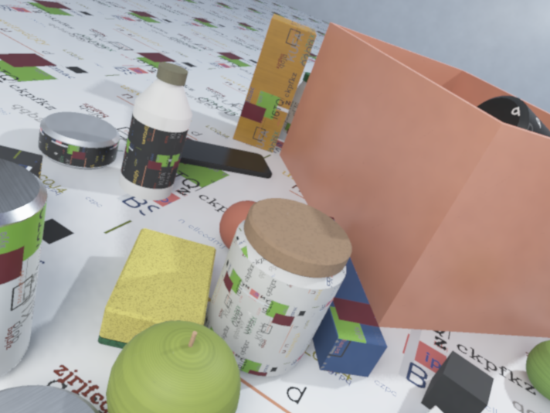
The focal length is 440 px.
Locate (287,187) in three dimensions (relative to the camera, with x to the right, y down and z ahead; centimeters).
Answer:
(1.9, -2.8, 64.5)

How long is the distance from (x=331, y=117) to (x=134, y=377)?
0.44m

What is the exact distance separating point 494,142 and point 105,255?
33.9 cm

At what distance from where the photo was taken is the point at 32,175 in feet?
0.81

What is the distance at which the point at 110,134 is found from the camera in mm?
516

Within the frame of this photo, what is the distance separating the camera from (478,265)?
0.43 meters

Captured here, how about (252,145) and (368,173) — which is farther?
(252,145)

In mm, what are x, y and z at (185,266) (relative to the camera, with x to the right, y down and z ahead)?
(-73, 49, 362)

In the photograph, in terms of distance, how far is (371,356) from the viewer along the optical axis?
0.36 m

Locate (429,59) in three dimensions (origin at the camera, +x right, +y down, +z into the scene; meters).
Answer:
(0.247, -0.236, 0.710)

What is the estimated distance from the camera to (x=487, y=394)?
1.157 ft

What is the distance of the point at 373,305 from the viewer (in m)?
0.45

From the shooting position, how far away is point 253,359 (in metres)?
0.32

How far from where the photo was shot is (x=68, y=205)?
1.429ft

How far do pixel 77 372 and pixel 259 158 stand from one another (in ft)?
1.46

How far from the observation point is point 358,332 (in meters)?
0.36

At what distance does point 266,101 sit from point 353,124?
0.20 m

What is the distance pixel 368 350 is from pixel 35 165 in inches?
12.12

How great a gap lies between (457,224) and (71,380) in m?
0.32
